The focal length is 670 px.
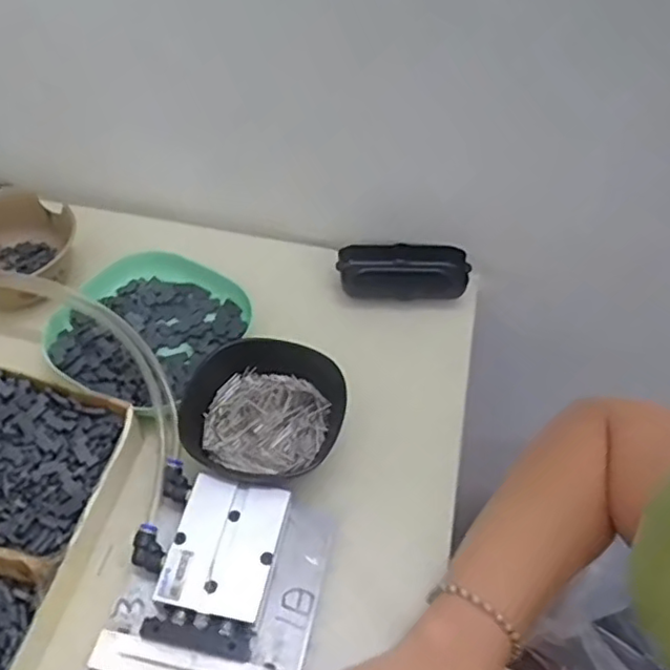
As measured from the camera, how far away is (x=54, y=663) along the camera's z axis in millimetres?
390

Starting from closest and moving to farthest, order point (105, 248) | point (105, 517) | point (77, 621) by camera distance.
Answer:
point (77, 621), point (105, 517), point (105, 248)

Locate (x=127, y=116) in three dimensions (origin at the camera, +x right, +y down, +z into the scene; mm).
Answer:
(-186, -197, 604)

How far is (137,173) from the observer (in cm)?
64.7

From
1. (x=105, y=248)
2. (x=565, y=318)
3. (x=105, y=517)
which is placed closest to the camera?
(x=105, y=517)

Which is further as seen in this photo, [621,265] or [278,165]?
[278,165]

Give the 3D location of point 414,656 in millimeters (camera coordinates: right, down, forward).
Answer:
(39, 159, 334)

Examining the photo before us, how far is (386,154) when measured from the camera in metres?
0.489

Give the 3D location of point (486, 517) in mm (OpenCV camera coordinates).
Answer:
(95, 114, 422)

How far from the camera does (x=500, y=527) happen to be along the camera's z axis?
0.420 meters

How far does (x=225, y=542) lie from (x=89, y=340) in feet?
0.656

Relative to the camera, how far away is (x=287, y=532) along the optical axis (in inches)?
17.19

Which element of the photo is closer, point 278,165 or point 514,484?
point 514,484

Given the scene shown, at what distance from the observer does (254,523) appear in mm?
417

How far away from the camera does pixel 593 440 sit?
0.380 m

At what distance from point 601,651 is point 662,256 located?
40.4 centimetres

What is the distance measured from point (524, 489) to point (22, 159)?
549 millimetres

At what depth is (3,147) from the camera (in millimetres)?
641

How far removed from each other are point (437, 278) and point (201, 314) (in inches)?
7.85

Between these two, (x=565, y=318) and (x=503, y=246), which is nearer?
(x=503, y=246)

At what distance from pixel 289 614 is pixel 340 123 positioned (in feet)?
1.110

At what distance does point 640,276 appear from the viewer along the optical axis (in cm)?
45.4

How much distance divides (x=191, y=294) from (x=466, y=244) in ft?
0.756
